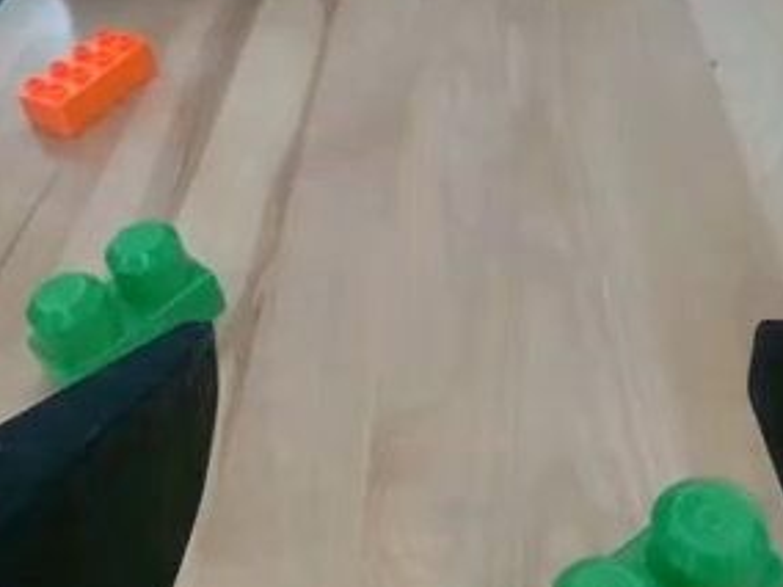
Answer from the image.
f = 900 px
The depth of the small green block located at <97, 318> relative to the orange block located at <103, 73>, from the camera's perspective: closer.
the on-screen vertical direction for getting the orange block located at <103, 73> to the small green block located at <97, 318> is down
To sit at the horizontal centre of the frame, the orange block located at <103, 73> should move right.
